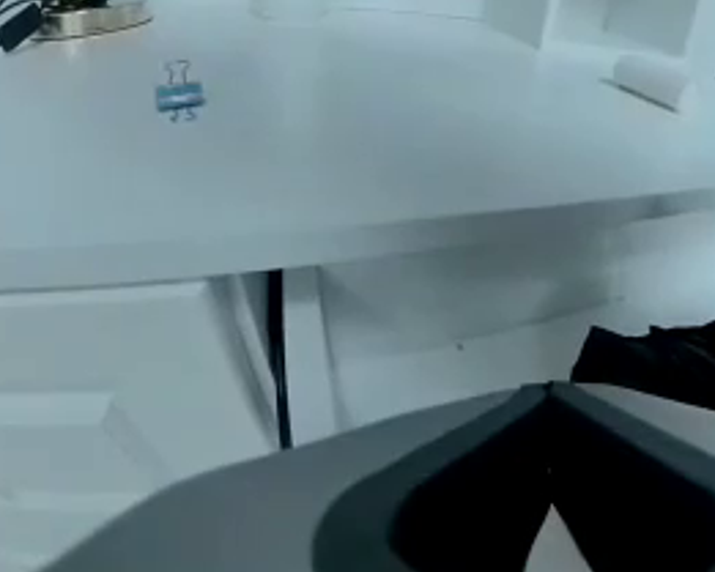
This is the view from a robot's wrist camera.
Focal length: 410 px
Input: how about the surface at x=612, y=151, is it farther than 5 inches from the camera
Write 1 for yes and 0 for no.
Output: 1
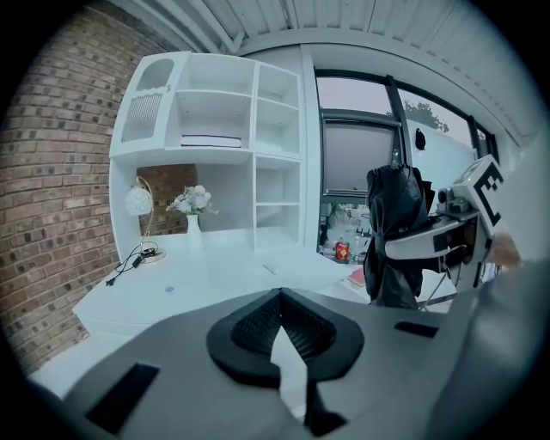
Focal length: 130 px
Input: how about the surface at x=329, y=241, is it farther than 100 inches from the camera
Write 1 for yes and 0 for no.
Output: 0
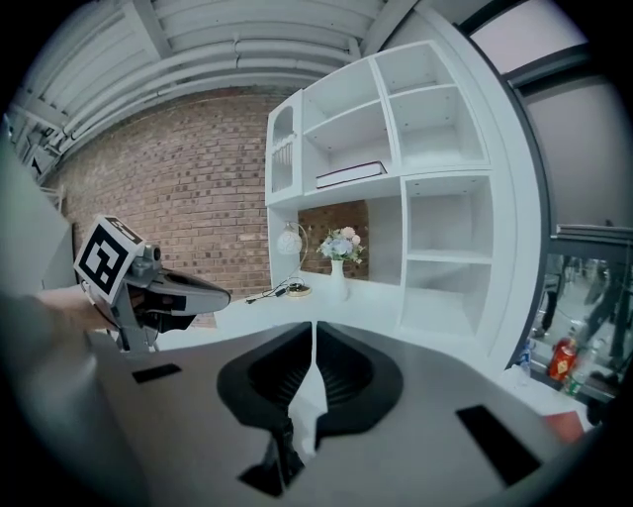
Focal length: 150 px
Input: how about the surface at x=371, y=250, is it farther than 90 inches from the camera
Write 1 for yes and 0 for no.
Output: 0
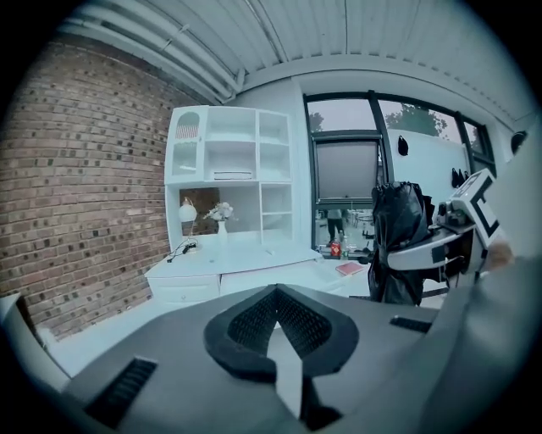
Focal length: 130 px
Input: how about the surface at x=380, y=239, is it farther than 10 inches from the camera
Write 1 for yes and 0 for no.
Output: 0
